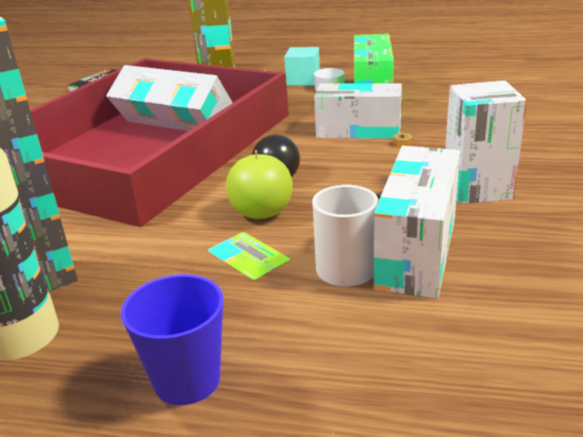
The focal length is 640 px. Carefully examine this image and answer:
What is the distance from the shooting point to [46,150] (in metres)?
1.02

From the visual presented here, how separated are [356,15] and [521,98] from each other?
3.402 feet

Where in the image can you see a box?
[167, 96]

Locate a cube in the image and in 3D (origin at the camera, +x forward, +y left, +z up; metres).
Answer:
(301, 66), at (1.217, -0.020, 0.289)

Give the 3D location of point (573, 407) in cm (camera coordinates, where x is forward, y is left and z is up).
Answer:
(51.8, -22.7, -15.2)

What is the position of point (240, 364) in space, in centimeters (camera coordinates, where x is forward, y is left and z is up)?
(58.4, 4.7, -13.3)

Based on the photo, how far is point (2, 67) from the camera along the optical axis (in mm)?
584

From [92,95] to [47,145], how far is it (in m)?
0.12

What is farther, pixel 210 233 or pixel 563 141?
pixel 563 141

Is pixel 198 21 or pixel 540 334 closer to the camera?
pixel 540 334

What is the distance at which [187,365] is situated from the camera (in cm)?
51.5

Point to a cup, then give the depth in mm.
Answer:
(184, 354), 507 mm

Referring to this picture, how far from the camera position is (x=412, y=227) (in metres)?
0.61

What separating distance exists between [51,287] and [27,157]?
0.496ft

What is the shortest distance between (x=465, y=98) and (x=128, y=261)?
1.438 feet

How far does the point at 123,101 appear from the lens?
105.7cm

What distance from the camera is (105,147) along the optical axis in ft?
3.37

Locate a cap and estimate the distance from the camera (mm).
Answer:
[329,76], 1181 mm

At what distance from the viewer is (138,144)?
3.380 ft

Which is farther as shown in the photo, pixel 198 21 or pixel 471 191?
pixel 198 21

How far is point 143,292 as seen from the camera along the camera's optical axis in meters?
0.55
